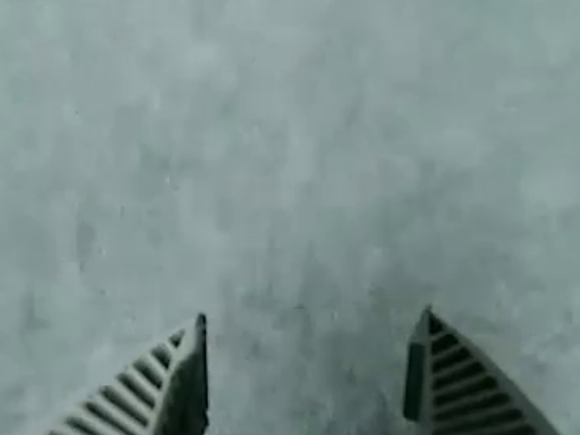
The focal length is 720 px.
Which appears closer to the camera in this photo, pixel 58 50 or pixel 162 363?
pixel 162 363

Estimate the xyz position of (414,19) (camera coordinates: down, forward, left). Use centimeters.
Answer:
(-7.4, 27.5, -4.7)

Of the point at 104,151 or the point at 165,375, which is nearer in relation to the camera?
the point at 165,375

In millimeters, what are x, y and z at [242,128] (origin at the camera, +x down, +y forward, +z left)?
(-31, 251, 17)

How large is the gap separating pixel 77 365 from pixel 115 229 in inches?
1.75

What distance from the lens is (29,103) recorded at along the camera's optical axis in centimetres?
24.3

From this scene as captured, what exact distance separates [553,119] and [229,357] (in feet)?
0.470

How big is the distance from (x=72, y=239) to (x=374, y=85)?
120 mm

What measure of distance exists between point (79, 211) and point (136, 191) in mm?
20

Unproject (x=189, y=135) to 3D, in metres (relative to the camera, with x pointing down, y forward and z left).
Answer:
(-0.028, 0.246, 0.034)

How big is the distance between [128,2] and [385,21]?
96 millimetres

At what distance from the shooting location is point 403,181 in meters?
0.252

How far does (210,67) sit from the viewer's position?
258 millimetres

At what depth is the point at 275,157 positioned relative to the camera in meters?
0.249

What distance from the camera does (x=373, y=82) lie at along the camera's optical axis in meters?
0.266

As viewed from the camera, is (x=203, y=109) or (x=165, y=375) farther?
(x=203, y=109)

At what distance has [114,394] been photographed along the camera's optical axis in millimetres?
103

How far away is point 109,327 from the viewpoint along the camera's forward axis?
22.7 cm

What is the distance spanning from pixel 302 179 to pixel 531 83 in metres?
0.093

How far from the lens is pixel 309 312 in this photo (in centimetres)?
23.3

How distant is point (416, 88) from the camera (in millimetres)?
266
